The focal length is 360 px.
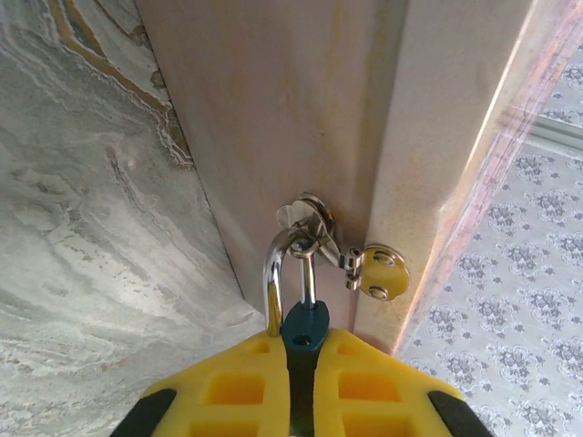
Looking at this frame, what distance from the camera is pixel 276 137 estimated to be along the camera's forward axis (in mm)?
80

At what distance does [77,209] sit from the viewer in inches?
3.92

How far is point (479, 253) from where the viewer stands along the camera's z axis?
67.7 centimetres

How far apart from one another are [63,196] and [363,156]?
80mm

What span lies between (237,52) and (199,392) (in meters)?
0.065

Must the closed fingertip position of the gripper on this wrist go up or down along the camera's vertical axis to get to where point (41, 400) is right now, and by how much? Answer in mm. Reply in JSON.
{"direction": "down", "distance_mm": 26}

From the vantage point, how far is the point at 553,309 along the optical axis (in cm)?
61.0

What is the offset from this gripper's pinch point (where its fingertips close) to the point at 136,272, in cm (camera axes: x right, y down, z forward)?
(-5.9, -1.6, 3.5)

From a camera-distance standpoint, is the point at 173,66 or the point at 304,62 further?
the point at 173,66

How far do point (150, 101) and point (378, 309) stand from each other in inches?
3.40

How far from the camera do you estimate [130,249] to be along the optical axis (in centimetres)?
12.1

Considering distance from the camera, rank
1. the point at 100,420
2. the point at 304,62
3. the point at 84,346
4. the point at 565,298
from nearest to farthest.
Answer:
the point at 304,62 < the point at 84,346 < the point at 100,420 < the point at 565,298

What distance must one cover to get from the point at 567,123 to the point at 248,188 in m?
0.783

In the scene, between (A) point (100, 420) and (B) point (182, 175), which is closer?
(B) point (182, 175)

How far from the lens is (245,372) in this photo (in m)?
0.070

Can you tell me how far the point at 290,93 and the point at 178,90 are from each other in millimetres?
46

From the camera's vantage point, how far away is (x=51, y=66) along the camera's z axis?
7.9 centimetres

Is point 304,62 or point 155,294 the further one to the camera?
point 155,294

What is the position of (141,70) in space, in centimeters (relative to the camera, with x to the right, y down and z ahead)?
(-4.2, -4.0, 9.6)

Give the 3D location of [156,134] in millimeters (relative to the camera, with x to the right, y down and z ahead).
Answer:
(-43, -26, 108)

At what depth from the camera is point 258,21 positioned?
0.203ft

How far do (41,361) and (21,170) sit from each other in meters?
0.066

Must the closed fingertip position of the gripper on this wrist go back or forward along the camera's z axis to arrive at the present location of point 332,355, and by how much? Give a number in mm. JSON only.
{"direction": "back", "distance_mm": 17}

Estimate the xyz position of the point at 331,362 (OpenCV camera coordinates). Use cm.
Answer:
(0.7, 2.9, 7.2)

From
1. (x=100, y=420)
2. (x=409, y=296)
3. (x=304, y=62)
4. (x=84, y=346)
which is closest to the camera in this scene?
(x=304, y=62)

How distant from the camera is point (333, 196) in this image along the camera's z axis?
0.254 feet

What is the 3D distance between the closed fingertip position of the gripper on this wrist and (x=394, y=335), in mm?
28
